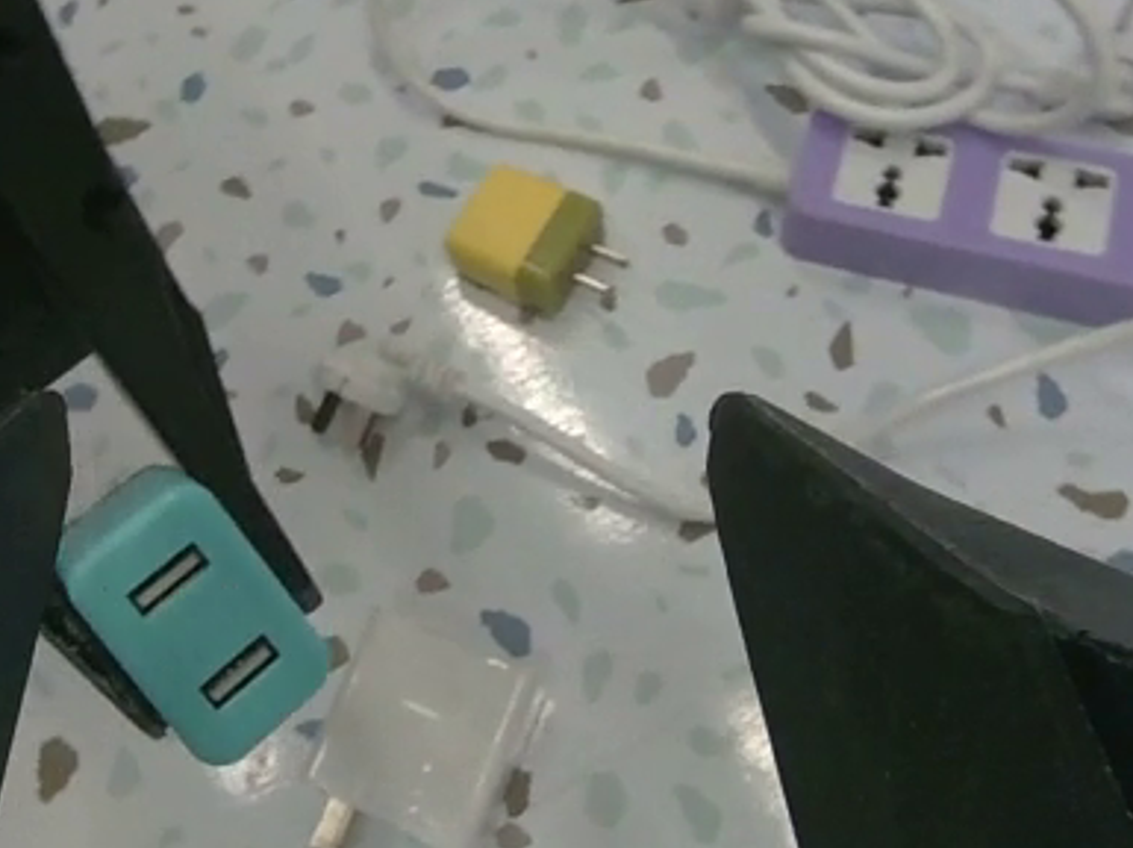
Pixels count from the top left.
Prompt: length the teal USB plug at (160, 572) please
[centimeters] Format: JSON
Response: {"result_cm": 4.4}

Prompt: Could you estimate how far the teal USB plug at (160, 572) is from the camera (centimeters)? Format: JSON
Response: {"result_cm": 17.2}

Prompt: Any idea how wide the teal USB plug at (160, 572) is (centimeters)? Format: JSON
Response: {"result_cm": 2.5}

